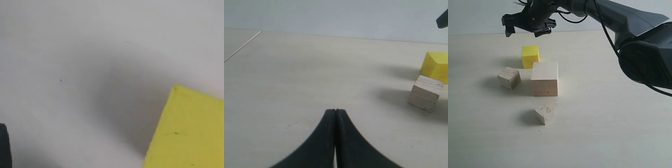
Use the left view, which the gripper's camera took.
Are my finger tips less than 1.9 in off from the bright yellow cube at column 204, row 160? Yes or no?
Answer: no
